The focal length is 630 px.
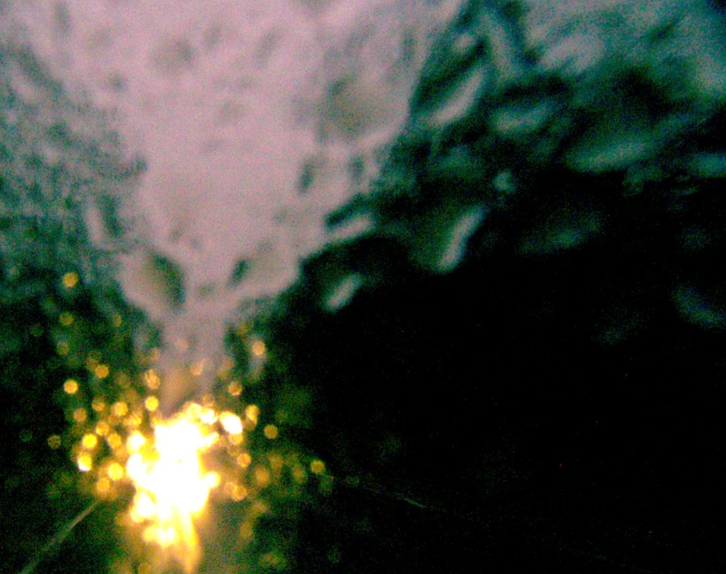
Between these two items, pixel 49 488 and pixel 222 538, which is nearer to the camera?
pixel 222 538

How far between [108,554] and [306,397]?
56127 millimetres

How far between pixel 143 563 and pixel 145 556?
45 centimetres

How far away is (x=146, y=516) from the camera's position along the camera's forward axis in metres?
10.9

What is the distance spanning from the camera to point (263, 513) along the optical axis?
11.4m

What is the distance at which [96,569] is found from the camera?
6497 millimetres

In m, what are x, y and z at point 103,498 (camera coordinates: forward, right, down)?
(13.46, -5.80, 4.74)

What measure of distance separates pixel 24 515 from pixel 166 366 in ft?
209

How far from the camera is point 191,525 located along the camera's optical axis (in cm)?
983

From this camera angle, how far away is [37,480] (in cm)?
1966

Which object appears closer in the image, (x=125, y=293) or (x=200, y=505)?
(x=200, y=505)

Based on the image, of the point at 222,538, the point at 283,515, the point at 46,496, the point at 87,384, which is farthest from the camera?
the point at 87,384

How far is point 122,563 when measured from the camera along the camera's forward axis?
689 cm

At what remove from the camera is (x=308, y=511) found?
11952mm

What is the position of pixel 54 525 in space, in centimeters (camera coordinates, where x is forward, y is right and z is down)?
(976, -520, 400)

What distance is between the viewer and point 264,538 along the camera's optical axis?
8.72m

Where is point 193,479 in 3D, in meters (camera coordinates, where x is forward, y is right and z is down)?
(18.78, -4.95, 5.76)

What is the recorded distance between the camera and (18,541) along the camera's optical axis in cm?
843

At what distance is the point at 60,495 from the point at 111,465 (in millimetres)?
13224

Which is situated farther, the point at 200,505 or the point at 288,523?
the point at 200,505

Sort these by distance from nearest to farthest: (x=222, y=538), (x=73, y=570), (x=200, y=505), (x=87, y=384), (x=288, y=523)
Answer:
1. (x=73, y=570)
2. (x=222, y=538)
3. (x=288, y=523)
4. (x=200, y=505)
5. (x=87, y=384)

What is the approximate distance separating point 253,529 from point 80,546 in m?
2.85

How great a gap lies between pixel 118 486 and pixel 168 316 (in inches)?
2198
